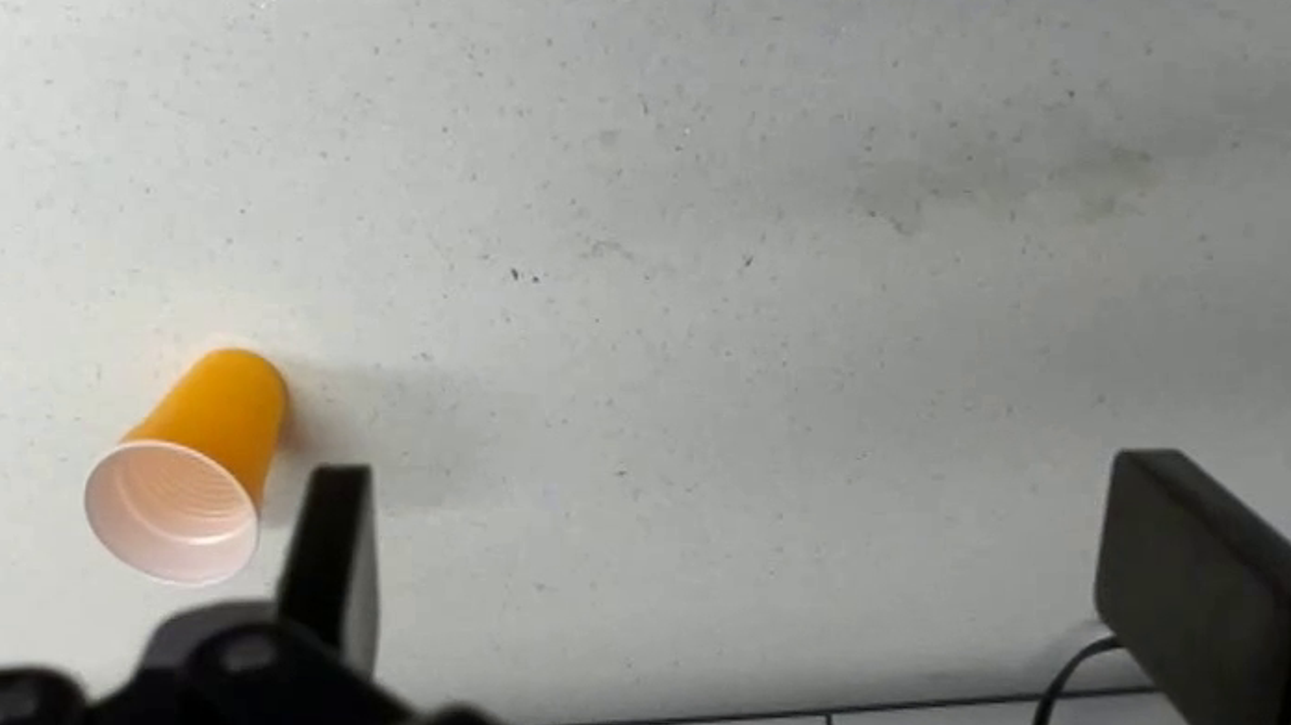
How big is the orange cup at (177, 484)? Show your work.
Real size ~ 12.0 cm
Edge pixels: (157, 578), (205, 357)
Size in the image = sqrt((205 - 157)**2 + (578 - 357)**2) = 226 px
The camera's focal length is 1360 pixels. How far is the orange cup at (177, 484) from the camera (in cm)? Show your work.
Depth = focal length * real size / size in the image = 1360 * 12.0 / 226 = 72.2 cm
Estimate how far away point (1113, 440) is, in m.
0.711
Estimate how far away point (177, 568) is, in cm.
71.1
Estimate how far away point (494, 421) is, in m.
0.757
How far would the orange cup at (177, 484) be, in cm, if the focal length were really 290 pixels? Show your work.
Depth = focal length * real size / size in the image = 290 * 12.0 / 226 = 15.4 cm
